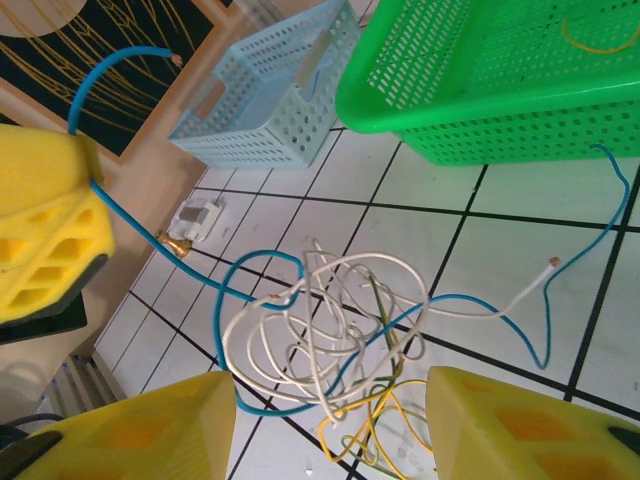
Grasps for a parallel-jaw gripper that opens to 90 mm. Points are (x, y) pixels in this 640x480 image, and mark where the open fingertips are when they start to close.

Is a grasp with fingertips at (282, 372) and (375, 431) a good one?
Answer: No

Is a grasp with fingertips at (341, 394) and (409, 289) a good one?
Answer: No

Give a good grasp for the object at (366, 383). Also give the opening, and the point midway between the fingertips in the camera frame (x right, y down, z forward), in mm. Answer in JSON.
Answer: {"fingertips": [[338, 329], [426, 358]], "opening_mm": 73, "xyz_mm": [39, 66, 263]}

